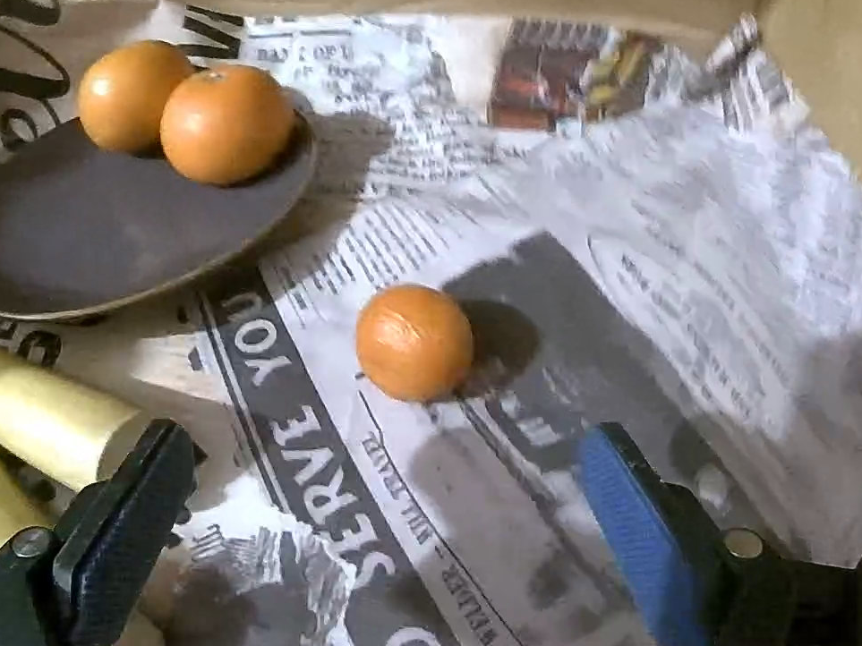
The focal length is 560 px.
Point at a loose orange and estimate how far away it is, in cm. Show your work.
Pixel: (413, 342)
Endpoints: (354, 344), (473, 344)
Size in pixels = 473 - 354 = 119 px
Physical size ≈ 3.7 cm
Distance from the camera = focal length · physical size / size in pixels = 560 · 3.7 / 119 = 17.4 cm
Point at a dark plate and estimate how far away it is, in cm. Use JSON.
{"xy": [76, 240], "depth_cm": 23.7}
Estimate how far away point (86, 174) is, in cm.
27.4
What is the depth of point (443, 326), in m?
0.16
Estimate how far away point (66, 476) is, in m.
0.14
